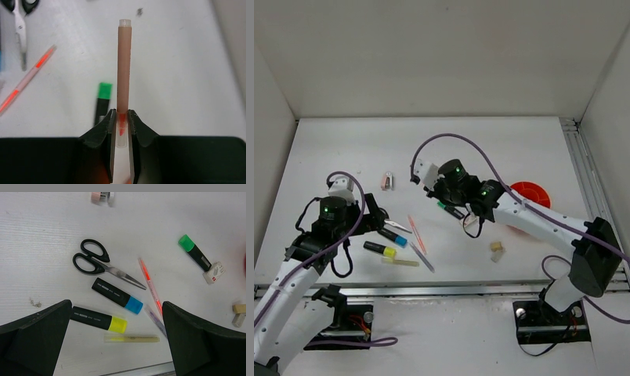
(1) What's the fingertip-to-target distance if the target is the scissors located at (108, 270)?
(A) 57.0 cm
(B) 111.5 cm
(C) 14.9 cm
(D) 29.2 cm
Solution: (C)
